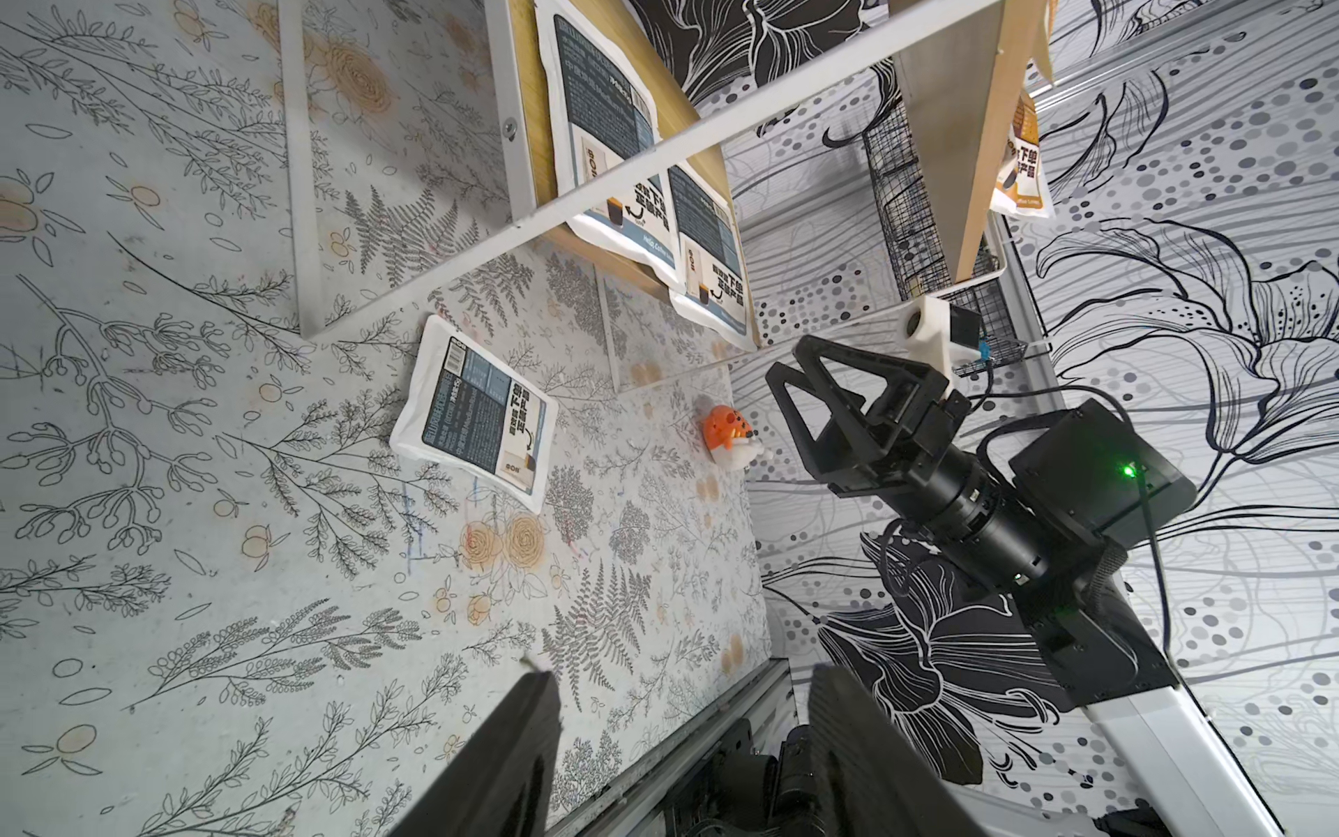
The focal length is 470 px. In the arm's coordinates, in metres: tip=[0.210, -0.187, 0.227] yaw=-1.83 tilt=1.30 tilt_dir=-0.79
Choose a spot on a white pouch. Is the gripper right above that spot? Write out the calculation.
White pouch: at (476, 420)
Where the gripper would land: (194, 700)
Gap right in the image ~ 0.087 m
Gap up in the image ~ 0.161 m
Image right, in the arm's axes = (cos(yaw), sin(yaw)) = (cos(-1.83), sin(-1.83)) = (-0.256, -0.967)
Image up, in the arm's axes = (-sin(yaw), cos(yaw)) = (0.967, -0.256)
Move = gap right * image right + gap up * image up = 0.087 * (-0.256, -0.967) + 0.161 * (0.967, -0.256) = (0.133, -0.125) m
New position = tip + move = (0.210, -0.187) + (0.133, -0.125) = (0.343, -0.312) m
Distance to move = sqrt(0.133**2 + (-0.125)**2) = 0.183 m
Lined up (within 0.02 m)? 0.183 >= 0.02, so no
